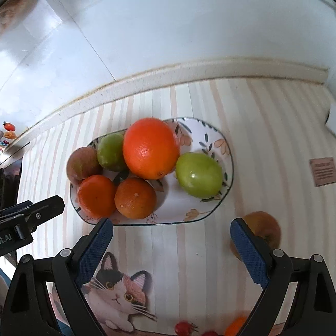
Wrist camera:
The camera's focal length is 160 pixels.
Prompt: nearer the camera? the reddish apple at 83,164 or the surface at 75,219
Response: the reddish apple at 83,164

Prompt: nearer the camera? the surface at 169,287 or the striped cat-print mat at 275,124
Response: the surface at 169,287

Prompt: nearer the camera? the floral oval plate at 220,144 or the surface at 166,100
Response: the floral oval plate at 220,144

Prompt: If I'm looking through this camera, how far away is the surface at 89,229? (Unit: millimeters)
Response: roughly 248 millimeters

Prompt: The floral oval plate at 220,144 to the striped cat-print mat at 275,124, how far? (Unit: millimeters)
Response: roughly 126 millimeters

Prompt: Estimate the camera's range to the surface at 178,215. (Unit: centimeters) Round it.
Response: roughly 20 centimeters

